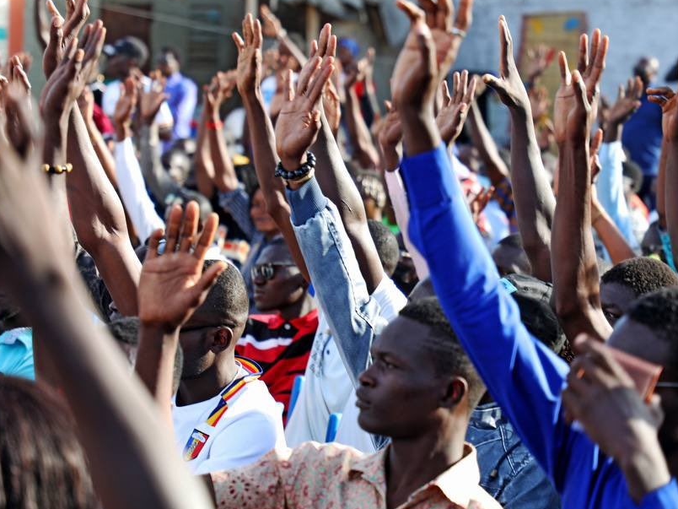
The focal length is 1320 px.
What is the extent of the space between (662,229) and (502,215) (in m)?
1.90

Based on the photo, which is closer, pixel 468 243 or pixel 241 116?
pixel 468 243

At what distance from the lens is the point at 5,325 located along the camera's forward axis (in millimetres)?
4641

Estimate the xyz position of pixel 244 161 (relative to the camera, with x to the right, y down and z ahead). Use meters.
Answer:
(-0.69, -0.68, 9.64)

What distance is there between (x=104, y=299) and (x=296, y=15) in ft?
40.8

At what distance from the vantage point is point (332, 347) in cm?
422

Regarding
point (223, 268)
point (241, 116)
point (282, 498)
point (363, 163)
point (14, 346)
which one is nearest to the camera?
point (223, 268)

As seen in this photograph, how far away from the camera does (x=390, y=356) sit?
2871 mm

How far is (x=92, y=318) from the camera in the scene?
6.18 ft

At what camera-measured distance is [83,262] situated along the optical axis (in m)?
5.20

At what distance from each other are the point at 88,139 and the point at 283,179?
923 millimetres

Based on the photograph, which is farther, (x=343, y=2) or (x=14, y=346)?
(x=343, y=2)

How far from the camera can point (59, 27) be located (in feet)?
13.7

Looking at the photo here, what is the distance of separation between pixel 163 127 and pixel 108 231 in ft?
22.6

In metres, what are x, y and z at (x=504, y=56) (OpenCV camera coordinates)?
(0.53, -0.64, 4.19)

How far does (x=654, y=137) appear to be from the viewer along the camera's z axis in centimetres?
1103

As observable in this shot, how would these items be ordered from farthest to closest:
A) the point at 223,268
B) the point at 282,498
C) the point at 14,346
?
the point at 14,346 > the point at 282,498 > the point at 223,268

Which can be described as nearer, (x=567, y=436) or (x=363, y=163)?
(x=567, y=436)

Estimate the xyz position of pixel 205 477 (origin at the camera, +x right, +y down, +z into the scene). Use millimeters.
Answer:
(-277, 461, 2757)

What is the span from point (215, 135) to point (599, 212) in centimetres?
324

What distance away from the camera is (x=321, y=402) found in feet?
13.5

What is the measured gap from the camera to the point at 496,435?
139 inches

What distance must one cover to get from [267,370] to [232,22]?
1280cm
